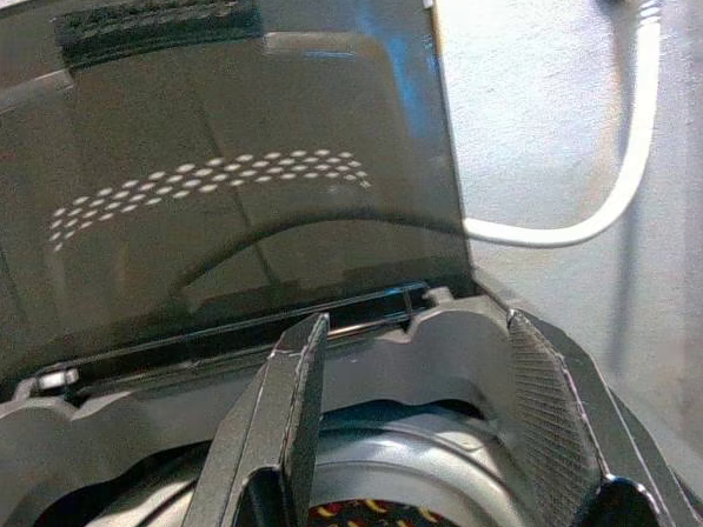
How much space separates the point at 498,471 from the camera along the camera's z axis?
1.332ft

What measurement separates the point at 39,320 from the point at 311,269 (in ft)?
0.724

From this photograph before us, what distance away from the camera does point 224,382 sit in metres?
0.402

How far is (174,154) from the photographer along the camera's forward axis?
0.368 m

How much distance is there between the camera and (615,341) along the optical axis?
60.8 cm

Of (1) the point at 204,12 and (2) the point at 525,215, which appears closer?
(1) the point at 204,12

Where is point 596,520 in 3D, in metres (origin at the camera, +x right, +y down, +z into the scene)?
(0.036, 0.038, 0.069)

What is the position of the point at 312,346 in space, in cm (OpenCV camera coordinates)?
(-0.7, 1.6, 9.2)

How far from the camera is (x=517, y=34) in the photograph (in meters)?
0.512

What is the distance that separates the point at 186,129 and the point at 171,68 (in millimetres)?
44

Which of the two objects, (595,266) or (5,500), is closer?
(5,500)

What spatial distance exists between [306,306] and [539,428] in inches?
13.12

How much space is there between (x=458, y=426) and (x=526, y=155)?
1.024 ft

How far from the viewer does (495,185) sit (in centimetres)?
55.1

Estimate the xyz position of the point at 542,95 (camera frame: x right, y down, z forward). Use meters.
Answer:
(0.212, -0.186, 0.526)

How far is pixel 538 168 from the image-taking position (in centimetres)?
55.1

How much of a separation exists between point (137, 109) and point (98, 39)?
51 mm

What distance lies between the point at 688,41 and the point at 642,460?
1.996 ft

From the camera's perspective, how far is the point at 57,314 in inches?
15.16

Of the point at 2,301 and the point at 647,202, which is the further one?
the point at 647,202

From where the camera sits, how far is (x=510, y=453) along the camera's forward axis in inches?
16.08
